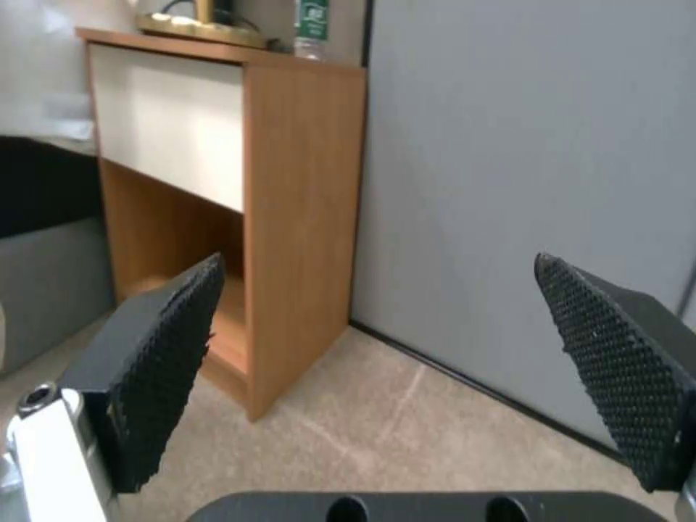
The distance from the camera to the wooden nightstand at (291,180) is five hundred eighty millimetres.
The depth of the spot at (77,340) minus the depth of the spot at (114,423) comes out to six hundred fifty-two millimetres.
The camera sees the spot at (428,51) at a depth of six hundred forty-four millimetres.
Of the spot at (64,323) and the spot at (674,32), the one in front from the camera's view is the spot at (674,32).
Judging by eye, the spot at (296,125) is five hundred sixty-two millimetres from the camera.
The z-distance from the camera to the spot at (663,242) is five hundred forty-one millimetres.
